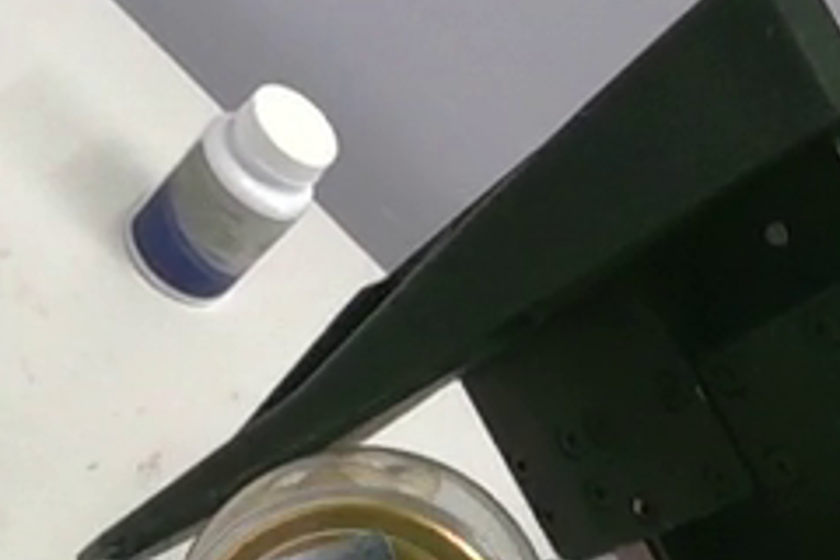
| the blue label measured width | 4 cm |
